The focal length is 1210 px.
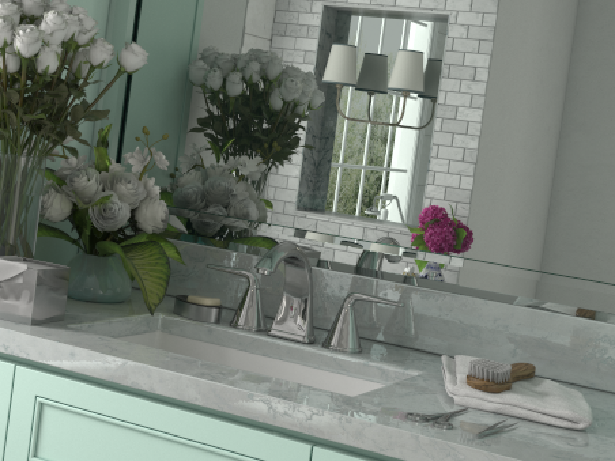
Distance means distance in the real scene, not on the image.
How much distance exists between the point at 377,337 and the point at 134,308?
0.53m

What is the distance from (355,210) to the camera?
8.75ft

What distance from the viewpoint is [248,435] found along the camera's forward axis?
6.47 feet

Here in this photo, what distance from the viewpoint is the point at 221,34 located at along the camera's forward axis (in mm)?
2805

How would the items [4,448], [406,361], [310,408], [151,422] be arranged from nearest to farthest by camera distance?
[310,408] < [151,422] < [4,448] < [406,361]

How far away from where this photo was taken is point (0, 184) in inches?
93.4

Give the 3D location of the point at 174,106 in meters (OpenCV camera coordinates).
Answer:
(-0.32, -0.30, 2.86)

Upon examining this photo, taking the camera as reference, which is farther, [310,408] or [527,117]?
[527,117]

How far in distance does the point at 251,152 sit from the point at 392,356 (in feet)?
1.99

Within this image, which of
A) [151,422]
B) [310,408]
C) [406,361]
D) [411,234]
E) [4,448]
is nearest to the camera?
[310,408]

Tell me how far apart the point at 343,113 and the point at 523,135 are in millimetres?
404

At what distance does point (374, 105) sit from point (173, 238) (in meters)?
0.59

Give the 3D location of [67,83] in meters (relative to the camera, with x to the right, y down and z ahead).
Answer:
(-0.49, -0.30, 2.44)

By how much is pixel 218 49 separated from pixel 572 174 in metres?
0.87

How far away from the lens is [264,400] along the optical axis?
1.95 metres

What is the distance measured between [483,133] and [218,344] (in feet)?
2.33

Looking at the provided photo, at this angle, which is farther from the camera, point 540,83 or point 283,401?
point 540,83

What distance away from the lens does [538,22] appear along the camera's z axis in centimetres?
249

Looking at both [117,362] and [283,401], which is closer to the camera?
[283,401]

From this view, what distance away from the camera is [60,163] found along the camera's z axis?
261cm

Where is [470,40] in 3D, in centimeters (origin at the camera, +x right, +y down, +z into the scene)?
(34, -40, 255)

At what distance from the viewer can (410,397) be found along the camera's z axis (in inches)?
82.7

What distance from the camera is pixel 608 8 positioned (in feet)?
7.97
